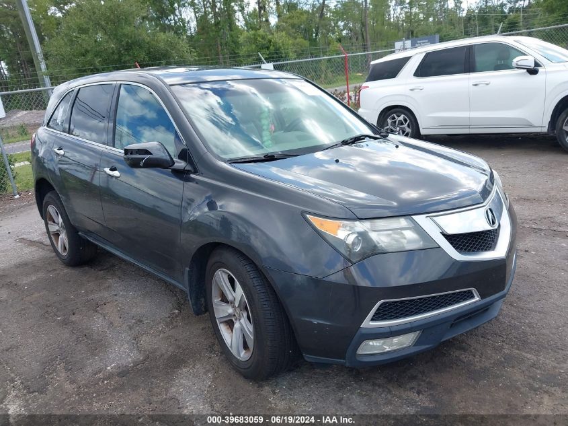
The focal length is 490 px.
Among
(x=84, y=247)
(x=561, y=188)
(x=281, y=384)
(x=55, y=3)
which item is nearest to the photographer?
(x=281, y=384)

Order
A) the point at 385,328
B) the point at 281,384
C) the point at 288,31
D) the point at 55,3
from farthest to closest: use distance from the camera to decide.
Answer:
the point at 288,31, the point at 55,3, the point at 281,384, the point at 385,328

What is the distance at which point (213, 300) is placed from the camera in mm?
3010

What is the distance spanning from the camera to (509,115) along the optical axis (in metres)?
7.76

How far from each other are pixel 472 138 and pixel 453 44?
6.44 feet

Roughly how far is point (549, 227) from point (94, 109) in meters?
4.43

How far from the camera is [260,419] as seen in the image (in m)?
2.56

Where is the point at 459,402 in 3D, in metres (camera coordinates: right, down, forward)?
(0.91, 0.98, 2.53)

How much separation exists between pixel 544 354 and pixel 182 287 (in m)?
2.27

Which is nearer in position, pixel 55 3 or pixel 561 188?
pixel 561 188

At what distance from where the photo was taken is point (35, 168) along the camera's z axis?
5.08 meters

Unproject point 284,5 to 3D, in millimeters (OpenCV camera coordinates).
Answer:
(0, -22824, 53938)

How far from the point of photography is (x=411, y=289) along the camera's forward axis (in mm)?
2312

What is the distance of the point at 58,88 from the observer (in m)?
5.07

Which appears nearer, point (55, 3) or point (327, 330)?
point (327, 330)

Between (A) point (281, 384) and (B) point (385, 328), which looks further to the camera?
(A) point (281, 384)

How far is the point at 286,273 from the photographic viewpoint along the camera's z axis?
2430 millimetres

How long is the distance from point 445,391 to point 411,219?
984mm

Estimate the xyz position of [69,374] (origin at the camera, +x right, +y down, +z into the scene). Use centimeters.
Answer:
(-138, 104, 316)

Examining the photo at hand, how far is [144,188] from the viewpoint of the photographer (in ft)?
11.2

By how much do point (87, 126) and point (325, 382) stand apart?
298 cm

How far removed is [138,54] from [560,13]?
28.9 meters

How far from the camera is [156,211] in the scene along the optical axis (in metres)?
3.30
